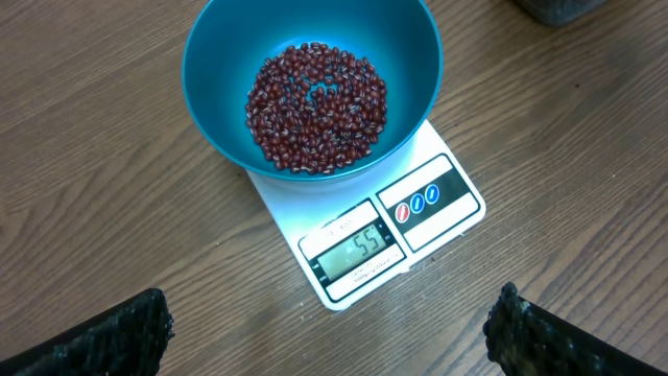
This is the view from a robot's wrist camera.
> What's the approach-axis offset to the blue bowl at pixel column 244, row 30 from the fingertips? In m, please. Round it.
0.22 m.
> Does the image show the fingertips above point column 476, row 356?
Yes.
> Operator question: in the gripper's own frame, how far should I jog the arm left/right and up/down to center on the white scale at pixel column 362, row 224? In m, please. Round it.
Right by 0.02 m; down by 0.07 m.
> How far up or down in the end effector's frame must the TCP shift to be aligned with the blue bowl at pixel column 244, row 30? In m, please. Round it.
Up by 0.07 m.
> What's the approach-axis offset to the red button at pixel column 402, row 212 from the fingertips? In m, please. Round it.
0.16 m.
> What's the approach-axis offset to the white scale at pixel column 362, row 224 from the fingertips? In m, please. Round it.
0.16 m.
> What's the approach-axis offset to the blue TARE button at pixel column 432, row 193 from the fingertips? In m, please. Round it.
0.17 m.
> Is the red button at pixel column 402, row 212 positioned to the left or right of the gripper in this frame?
Right.
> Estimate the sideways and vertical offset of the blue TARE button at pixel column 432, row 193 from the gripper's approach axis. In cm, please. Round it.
Right by 8 cm; down by 5 cm.
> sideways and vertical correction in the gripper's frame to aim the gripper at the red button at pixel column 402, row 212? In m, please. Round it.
Right by 0.05 m; down by 0.06 m.
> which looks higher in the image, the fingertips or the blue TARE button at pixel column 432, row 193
The blue TARE button at pixel column 432, row 193.
